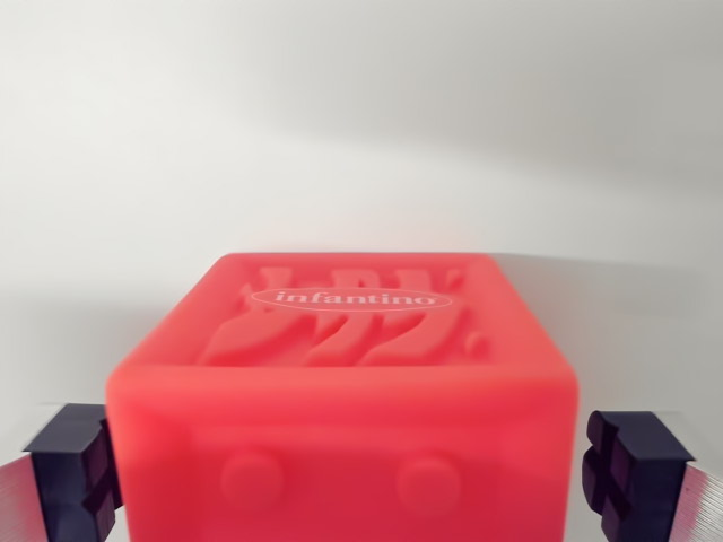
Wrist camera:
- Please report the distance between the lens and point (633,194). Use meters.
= 0.106
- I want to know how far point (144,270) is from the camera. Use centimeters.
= 11.0
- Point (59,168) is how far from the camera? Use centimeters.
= 10.5
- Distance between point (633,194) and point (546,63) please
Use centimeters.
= 2.9
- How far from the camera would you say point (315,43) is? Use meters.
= 0.098
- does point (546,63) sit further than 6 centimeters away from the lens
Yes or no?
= yes
